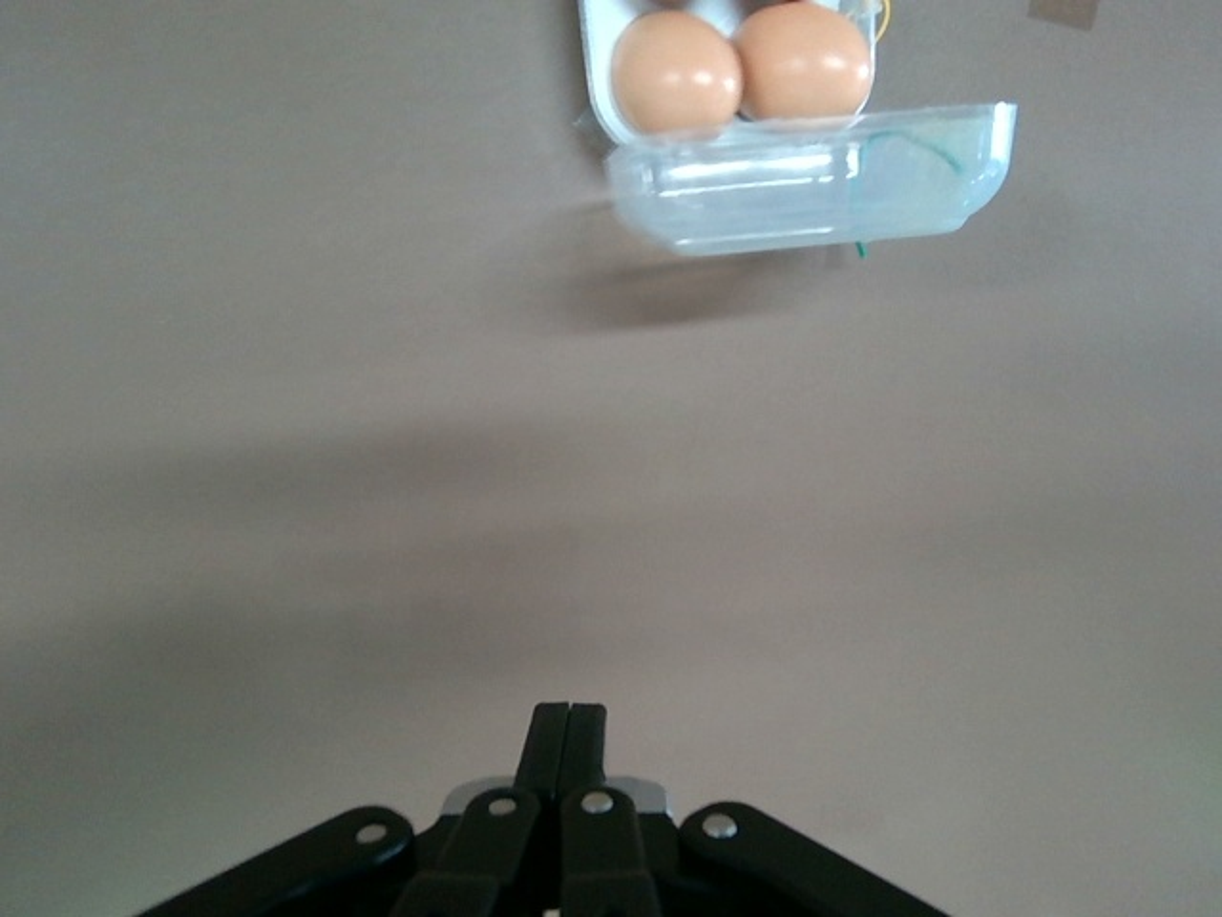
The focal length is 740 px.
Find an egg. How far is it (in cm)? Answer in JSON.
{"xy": [676, 71], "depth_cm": 25.2}
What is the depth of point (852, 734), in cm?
39.1
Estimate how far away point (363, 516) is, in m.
0.33
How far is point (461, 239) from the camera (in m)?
0.30
